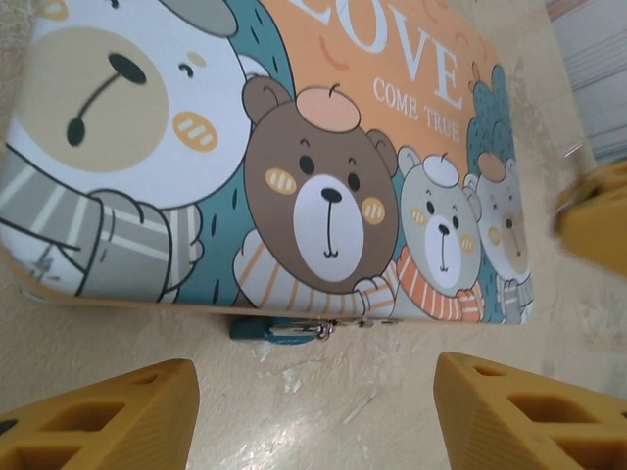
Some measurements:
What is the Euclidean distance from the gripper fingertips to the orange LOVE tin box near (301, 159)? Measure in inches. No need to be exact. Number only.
2
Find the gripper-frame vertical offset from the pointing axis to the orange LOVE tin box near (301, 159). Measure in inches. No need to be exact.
up by 2
